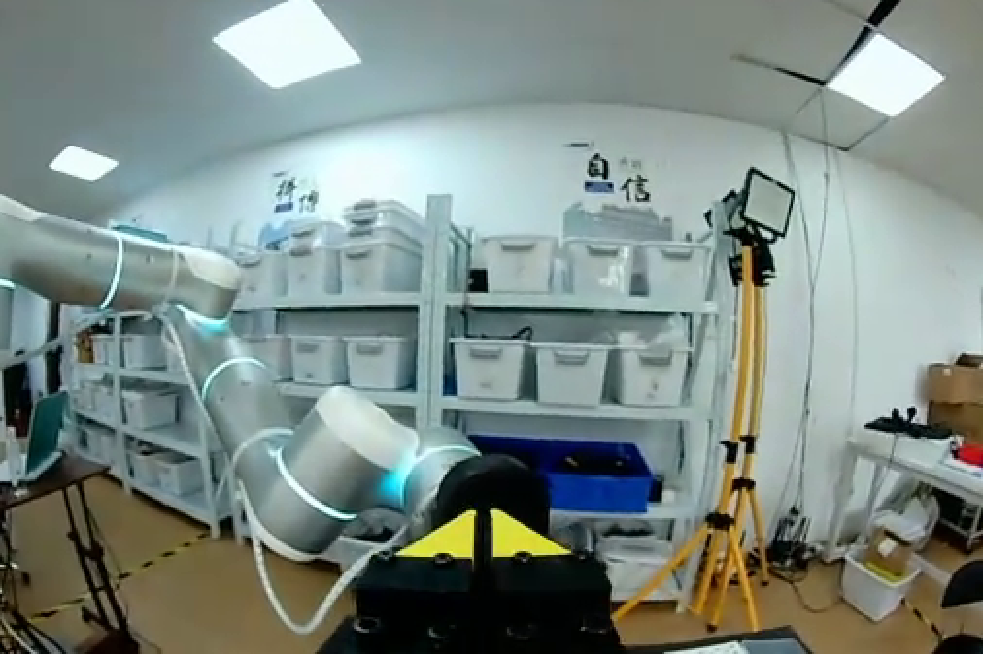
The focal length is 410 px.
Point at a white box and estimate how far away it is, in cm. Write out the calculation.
Pixel: (381, 359)
Endpoints: (380, 336), (380, 389)
Apparent size = 389 − 336 = 53 px
Physical size ≈ 23.1 cm
Distance from the camera = focal length × physical size / apparent size = 410 × 23.1 / 53 = 178.7 cm
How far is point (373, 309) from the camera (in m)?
2.169
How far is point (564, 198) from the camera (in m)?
2.053
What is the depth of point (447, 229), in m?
1.652
